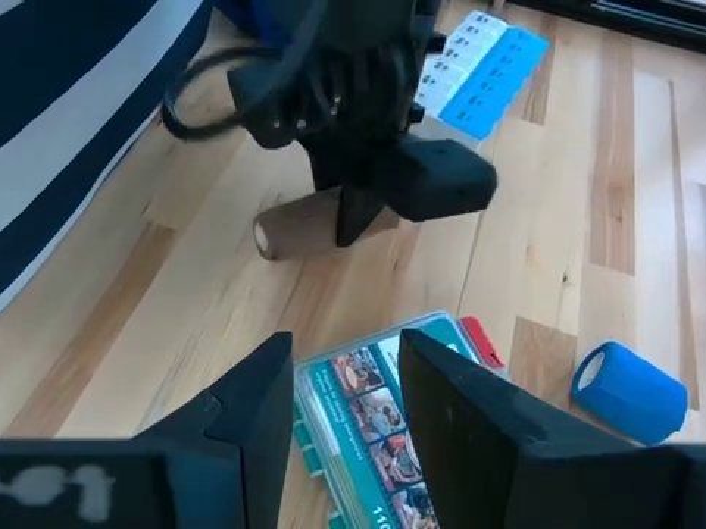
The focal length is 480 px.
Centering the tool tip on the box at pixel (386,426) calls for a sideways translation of 3.3 cm to the right.
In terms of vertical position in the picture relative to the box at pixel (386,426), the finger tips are further up.
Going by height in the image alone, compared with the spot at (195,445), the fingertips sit higher.
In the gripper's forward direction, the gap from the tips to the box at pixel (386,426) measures 12.2 cm.
